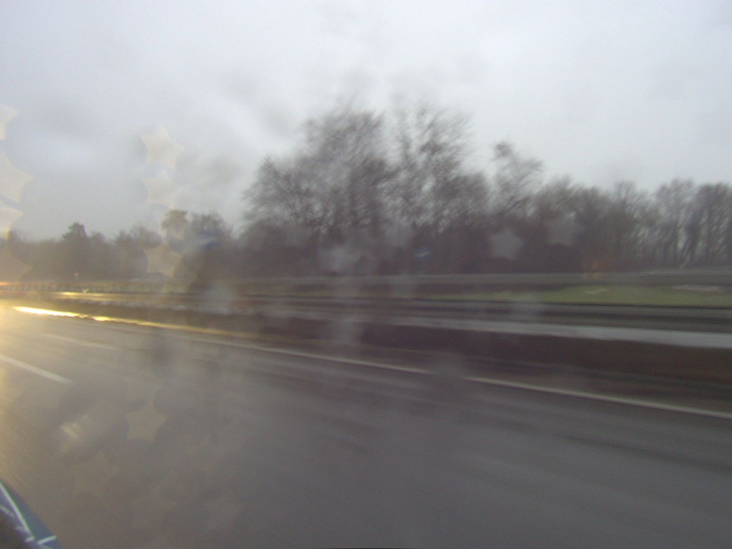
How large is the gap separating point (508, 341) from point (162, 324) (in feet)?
35.6

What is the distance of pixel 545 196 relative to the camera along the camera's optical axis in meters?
7.41

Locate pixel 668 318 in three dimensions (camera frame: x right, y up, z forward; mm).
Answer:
(4410, -618, 6591)

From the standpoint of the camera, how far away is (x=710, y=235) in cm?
635

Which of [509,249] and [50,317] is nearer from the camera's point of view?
[509,249]

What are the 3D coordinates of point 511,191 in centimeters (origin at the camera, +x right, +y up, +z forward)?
(1467, 813, 4589)

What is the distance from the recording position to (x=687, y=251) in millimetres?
6540

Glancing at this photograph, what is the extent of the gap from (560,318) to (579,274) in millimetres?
759

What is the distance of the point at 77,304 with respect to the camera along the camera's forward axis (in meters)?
23.9

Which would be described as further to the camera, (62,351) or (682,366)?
(62,351)

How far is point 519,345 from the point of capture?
25.7 ft

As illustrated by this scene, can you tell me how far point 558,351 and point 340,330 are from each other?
4.80 meters

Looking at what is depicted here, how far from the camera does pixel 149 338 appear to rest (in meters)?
11.7

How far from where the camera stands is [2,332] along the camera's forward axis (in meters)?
13.6

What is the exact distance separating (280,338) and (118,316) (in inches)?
355

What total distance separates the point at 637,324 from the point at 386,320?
503 cm

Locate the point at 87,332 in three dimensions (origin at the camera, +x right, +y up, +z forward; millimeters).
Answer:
(-8029, -1627, 13254)

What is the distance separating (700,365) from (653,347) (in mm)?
1050

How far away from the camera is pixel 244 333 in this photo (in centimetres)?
1154

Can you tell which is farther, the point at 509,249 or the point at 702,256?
the point at 509,249

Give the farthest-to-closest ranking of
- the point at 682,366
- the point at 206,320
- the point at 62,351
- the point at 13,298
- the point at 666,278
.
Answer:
1. the point at 13,298
2. the point at 206,320
3. the point at 62,351
4. the point at 666,278
5. the point at 682,366

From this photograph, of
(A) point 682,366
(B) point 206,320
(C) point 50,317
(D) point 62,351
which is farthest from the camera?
(C) point 50,317

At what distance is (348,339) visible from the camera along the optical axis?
9.60 meters
